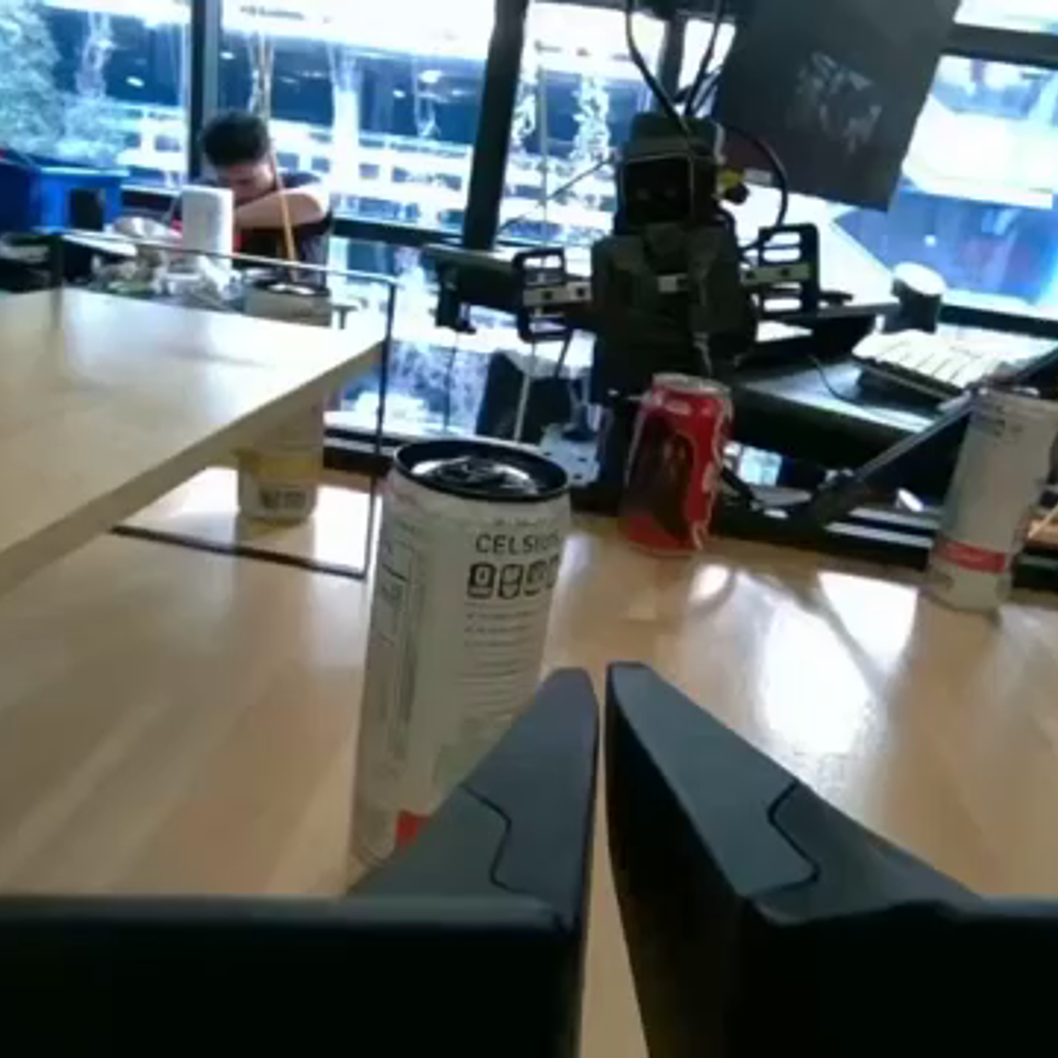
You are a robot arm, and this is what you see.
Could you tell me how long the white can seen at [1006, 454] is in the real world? 152 millimetres
